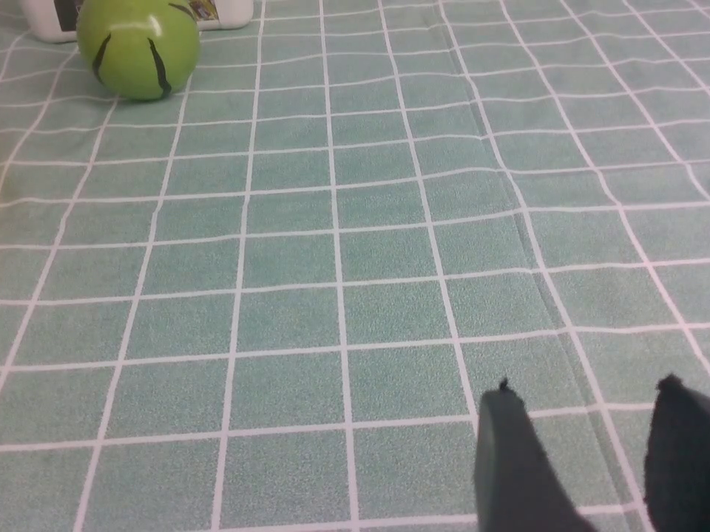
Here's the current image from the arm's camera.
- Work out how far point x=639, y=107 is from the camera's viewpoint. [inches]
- Looks like 16.3 in.
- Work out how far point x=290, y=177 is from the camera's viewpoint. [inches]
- Approximately 14.8 in.
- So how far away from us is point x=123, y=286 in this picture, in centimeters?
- Somewhere near 31.6 cm.
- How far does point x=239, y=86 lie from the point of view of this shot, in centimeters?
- 45.4 cm.
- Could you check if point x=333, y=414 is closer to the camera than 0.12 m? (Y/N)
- N
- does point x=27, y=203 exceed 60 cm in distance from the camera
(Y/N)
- N
